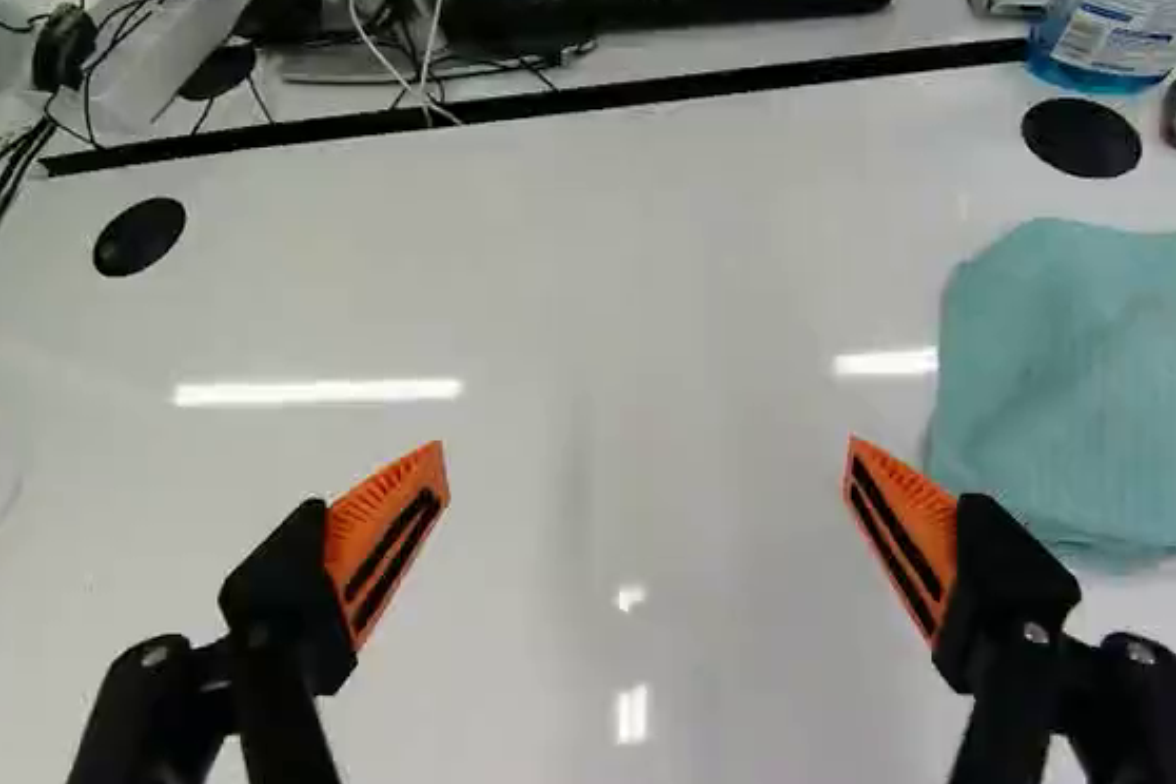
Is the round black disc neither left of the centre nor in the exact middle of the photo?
yes
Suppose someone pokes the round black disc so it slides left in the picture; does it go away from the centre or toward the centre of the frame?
toward the centre
